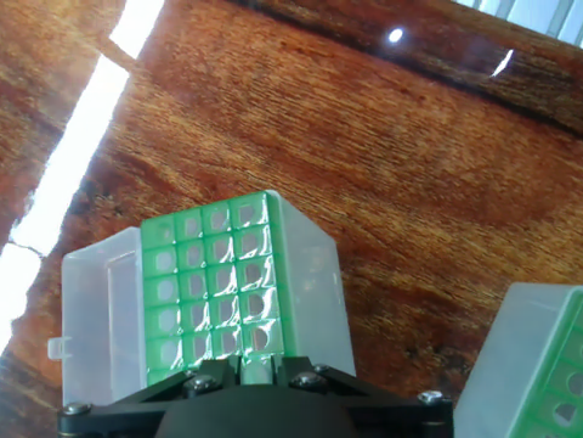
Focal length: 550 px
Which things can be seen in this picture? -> Plastic boxes with green grids, a wooden surface, a black gripper
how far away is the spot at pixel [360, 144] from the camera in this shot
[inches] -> 17.1 in
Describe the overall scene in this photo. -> A glossy brown wooden surface holds translucent plastic boxes with green grids of holes, one near the middle and another partly cut off at the right. A black gripper with metal screws reaches in from the bottom edge. Bright light reflects off the polished wood.
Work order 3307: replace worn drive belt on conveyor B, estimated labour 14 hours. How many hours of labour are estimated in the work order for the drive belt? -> The work order estimates 14 hours of labour.
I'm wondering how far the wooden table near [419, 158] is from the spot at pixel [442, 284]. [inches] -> 3.8 in
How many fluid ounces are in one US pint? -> There are 16 US fluid ounces in one US pint.
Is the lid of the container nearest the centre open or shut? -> Open
